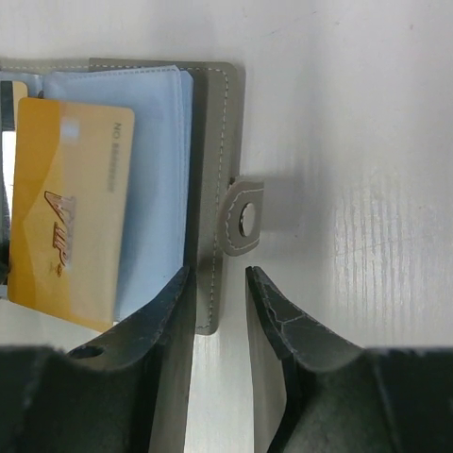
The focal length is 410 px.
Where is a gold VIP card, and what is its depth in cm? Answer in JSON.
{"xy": [74, 136], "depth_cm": 15.4}
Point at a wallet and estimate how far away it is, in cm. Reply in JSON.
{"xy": [196, 230], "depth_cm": 15.3}
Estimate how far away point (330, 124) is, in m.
0.146
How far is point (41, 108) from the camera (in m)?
0.156
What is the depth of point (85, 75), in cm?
15.1
